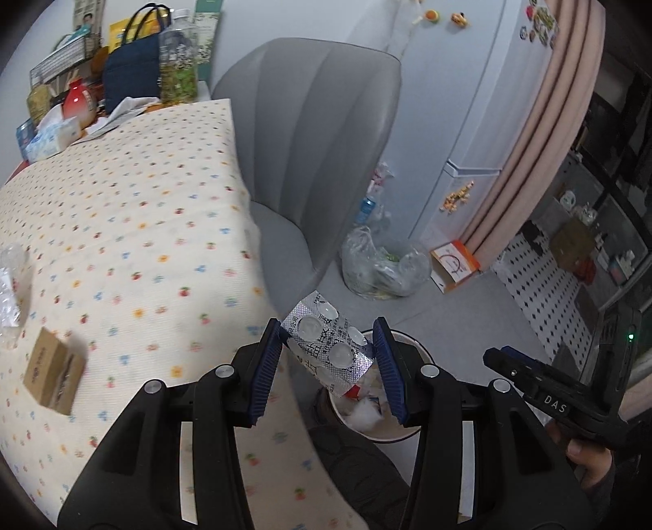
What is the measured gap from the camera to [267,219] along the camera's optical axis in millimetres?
634

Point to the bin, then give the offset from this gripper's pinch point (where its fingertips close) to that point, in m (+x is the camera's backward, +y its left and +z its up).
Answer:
(383, 427), offset (-0.384, -0.146, -0.383)

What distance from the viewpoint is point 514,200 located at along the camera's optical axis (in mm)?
932

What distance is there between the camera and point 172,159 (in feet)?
0.81

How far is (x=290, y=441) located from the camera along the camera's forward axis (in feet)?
0.35

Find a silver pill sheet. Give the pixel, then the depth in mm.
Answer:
(330, 350), 112 mm

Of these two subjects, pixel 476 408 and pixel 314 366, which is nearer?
pixel 476 408

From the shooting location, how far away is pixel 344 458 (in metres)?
0.26

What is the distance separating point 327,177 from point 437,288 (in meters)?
0.92

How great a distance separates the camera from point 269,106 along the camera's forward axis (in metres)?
0.51

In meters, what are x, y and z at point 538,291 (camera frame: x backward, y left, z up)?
(-1.312, -1.544, -0.222)

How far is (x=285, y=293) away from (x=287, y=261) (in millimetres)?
85

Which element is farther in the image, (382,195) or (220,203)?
(382,195)

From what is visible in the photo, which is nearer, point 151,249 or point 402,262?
point 151,249

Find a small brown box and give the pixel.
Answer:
(53, 375)

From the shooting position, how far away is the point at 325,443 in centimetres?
28.4

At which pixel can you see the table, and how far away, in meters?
(122, 211), 0.181 meters

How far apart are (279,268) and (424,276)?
0.59 metres

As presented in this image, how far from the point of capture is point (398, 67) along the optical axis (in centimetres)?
36.1

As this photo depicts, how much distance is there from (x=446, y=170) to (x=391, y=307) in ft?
1.99

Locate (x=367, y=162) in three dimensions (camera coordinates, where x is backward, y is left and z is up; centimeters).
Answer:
(-39.2, -7.0, 16.4)
